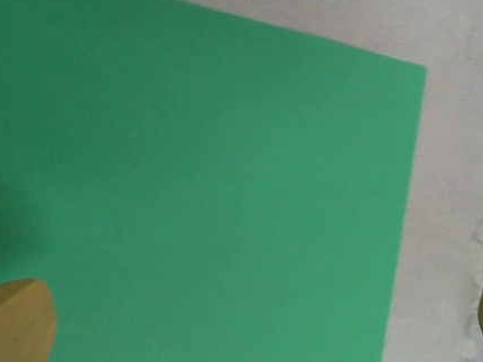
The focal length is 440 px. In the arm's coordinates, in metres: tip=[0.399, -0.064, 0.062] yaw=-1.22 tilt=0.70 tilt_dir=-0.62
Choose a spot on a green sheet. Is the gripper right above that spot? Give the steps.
Green sheet: pixel (191, 165)
Going straight down, the gripper lands at: (179, 239)
Gap right in the image ~ 0.004 m
Gap up in the image ~ 0.022 m
Image right, in the arm's axes = (cos(yaw), sin(yaw)) = (cos(-1.22), sin(-1.22)) = (0.344, -0.939)
Image up, in the arm's axes = (-sin(yaw), cos(yaw)) = (0.939, 0.344)
Move = gap right * image right + gap up * image up = 0.004 * (0.344, -0.939) + 0.022 * (0.939, 0.344) = (0.022, 0.004) m
New position = tip + move = (0.399, -0.064) + (0.022, 0.004) = (0.421, -0.060) m
Distance to move = sqrt(0.022**2 + 0.004**2) = 0.022 m
Lined up (within 0.02 m)? 0.022 >= 0.02, so no
